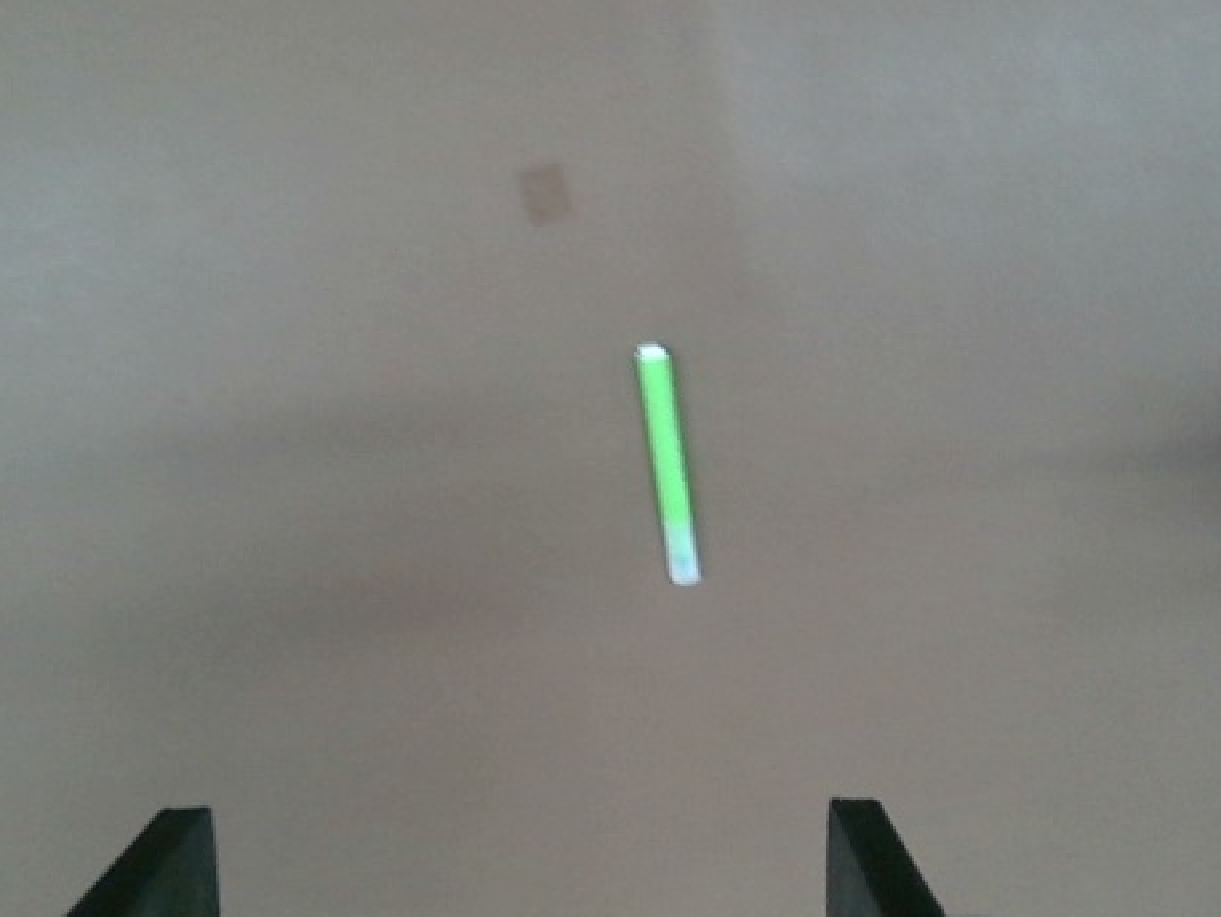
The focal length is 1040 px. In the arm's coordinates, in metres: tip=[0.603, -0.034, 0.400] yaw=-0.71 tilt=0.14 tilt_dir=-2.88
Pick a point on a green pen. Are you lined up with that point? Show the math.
Green pen: pixel (667, 465)
Spot straight below the gripper: (631, 392)
Gap right in the image ~ 0.020 m
Gap up in the image ~ -0.040 m
Image right, in the arm's axes = (cos(yaw), sin(yaw)) = (cos(-0.71), sin(-0.71)) = (0.758, -0.652)
Image up, in the arm's axes = (-sin(yaw), cos(yaw)) = (0.652, 0.758)
Move = gap right * image right + gap up * image up = 0.020 * (0.758, -0.652) + (-0.040) * (0.652, 0.758) = (-0.011, -0.043) m
New position = tip + move = (0.603, -0.034) + (-0.011, -0.043) = (0.592, -0.077) m
Length of the move = sqrt((-0.011)**2 + (-0.043)**2) = 0.044 m
Lined up (within 0.02 m)? 0.044 >= 0.02, so no
